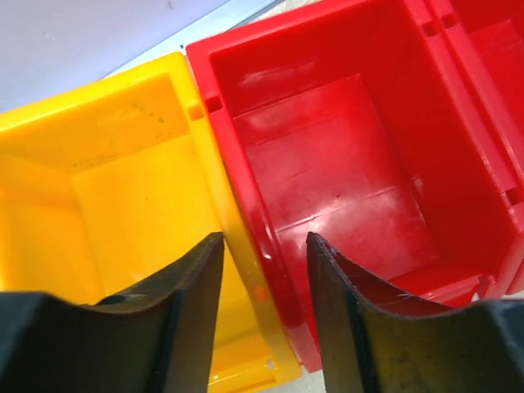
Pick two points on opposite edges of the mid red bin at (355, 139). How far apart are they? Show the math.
True size ≈ 12.1 cm
Edges: (243, 211), (484, 122)
Apparent size = √((484 − 243)² + (211 − 122)²) = 257 px
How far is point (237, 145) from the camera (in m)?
0.149
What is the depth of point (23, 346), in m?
0.033
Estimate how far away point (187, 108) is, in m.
0.154
